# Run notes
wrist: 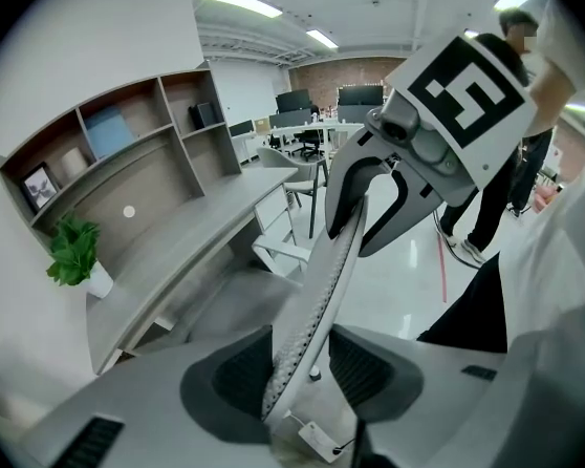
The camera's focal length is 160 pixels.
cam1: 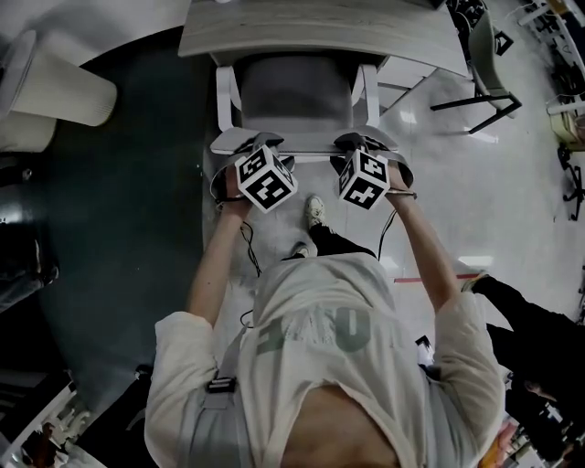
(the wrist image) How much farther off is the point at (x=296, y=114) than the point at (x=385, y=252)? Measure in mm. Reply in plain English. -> With the point at (x=385, y=252) set to zero depth, the point at (x=296, y=114) sits at 1163 millimeters.
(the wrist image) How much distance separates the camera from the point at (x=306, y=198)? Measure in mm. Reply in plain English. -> The depth of the point at (x=306, y=198) is 1980 millimeters.
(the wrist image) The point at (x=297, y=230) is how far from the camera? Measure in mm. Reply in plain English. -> In camera coordinates, the point at (x=297, y=230) has a depth of 1553 millimeters.
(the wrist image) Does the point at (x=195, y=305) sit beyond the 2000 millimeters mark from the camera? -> Nope
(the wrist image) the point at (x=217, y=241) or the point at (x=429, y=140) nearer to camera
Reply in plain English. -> Of the point at (x=217, y=241) and the point at (x=429, y=140), the lower depth value goes to the point at (x=429, y=140).
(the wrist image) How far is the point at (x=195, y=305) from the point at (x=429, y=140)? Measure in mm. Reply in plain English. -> The 3D distance between the point at (x=195, y=305) and the point at (x=429, y=140) comes to 1008 millimeters.
